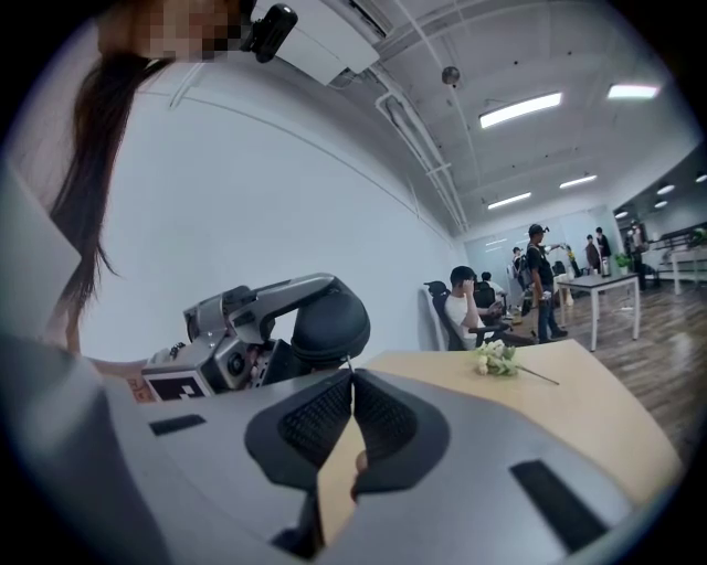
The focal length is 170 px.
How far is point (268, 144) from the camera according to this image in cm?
66.6

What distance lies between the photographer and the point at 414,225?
1.957 meters

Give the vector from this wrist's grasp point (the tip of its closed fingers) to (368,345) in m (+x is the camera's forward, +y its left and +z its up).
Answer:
(0.814, -0.084, -0.297)

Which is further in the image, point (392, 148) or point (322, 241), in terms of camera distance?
point (392, 148)

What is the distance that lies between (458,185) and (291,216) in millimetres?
4720

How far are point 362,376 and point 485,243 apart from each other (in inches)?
211.74

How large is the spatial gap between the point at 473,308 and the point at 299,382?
4.654 feet

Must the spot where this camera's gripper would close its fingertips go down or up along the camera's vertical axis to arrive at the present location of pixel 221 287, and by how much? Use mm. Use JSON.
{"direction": "up", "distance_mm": 44}

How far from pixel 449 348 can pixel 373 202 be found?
1484 mm

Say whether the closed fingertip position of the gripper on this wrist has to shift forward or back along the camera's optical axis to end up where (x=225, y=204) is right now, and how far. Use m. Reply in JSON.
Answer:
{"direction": "forward", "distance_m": 0.396}

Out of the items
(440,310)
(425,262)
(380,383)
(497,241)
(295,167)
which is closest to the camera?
(380,383)

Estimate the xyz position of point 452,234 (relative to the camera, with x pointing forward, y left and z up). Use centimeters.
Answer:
(434.9, -283.1, 146.5)

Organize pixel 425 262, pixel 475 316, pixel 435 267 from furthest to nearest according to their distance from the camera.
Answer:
pixel 435 267
pixel 425 262
pixel 475 316

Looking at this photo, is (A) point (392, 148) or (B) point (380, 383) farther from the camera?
(A) point (392, 148)

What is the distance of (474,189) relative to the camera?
365.3 cm

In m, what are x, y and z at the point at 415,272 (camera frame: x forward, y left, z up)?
(1.654, -0.626, 0.131)

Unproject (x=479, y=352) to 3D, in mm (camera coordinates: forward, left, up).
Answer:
(498, -453, -246)

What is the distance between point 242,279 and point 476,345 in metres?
1.513

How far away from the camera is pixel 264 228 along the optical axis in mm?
614

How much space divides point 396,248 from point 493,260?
4.144 meters

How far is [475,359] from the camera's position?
1.929ft

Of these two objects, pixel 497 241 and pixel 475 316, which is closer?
pixel 475 316

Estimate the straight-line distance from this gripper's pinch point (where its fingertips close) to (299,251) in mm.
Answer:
691

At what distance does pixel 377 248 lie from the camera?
1.194 meters

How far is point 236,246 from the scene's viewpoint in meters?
0.523

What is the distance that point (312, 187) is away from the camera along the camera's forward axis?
846 millimetres

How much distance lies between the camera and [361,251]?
105.4 cm
